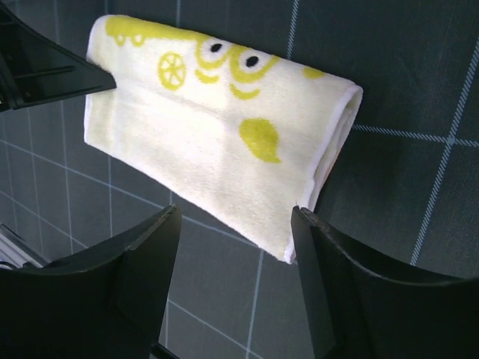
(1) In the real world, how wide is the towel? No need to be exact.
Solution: 130 mm
